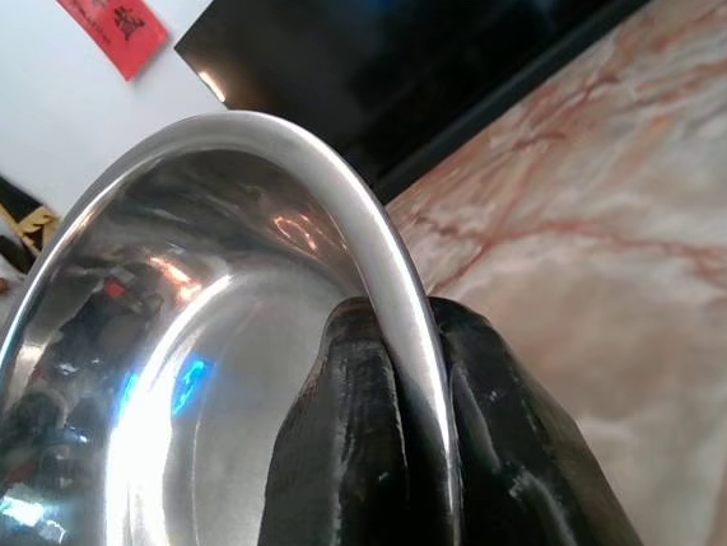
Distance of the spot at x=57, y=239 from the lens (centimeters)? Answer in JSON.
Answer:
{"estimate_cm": 15.4}
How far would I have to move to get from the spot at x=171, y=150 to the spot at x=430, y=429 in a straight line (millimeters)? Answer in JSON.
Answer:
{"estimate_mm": 98}
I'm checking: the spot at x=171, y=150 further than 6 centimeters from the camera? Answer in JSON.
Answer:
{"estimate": true}
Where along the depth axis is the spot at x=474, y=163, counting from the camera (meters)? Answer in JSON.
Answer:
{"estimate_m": 0.656}
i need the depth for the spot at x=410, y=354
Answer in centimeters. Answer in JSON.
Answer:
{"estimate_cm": 6.9}
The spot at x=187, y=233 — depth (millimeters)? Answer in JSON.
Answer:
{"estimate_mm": 152}
